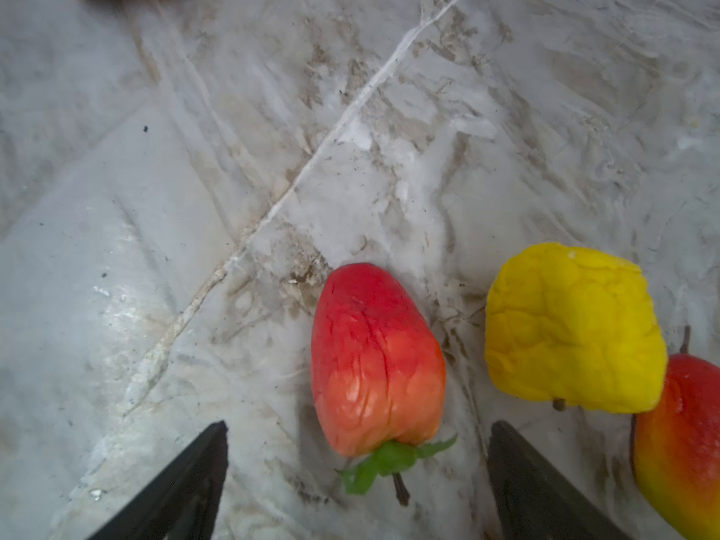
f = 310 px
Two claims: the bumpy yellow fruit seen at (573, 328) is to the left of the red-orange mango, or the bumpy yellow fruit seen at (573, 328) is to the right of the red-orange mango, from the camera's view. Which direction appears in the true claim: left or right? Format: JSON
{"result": "left"}

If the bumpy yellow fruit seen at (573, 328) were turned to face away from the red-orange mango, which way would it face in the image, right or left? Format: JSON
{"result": "left"}

